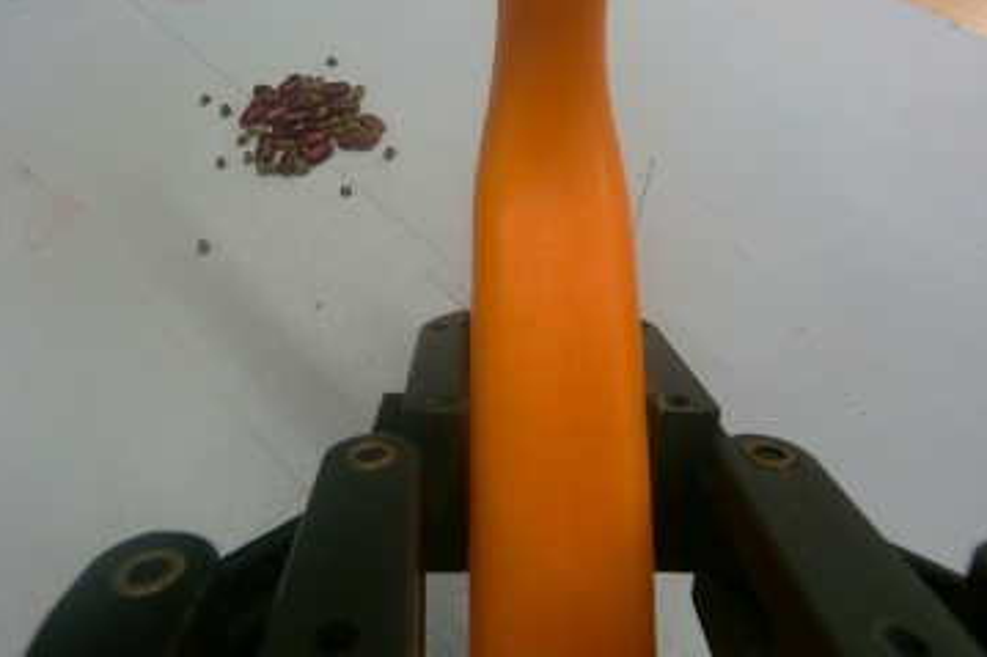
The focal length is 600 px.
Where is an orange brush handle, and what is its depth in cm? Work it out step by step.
Location: (559, 471)
Endpoints: (471, 327), (639, 327)
Apparent size = 639 − 471 = 168 px
Actual size ≈ 2.2 cm
Depth = focal length × actual size ÷ apparent size = 600 × 2.2 ÷ 168 = 7.9 cm
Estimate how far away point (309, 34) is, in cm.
29.4
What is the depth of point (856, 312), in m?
0.224
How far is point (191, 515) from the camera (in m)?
0.181
